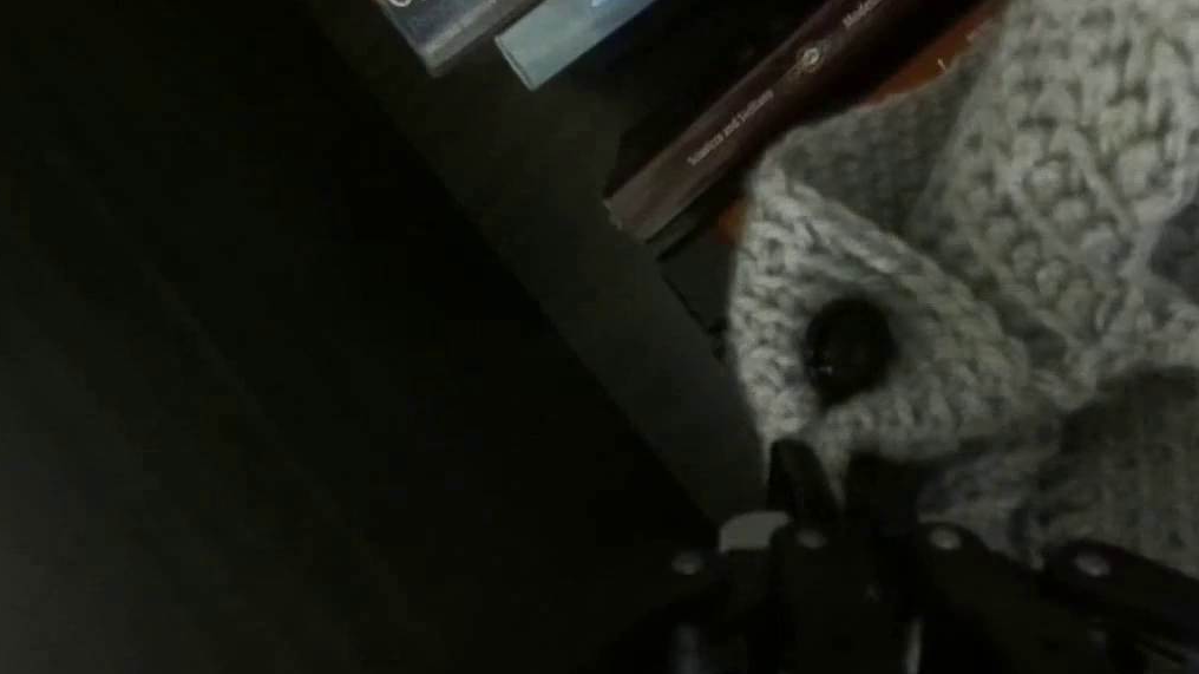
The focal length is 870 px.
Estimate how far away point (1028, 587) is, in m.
0.114
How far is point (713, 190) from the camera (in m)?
0.303
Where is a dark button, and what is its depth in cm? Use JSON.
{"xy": [846, 344], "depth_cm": 14.8}
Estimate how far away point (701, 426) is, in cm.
52.7
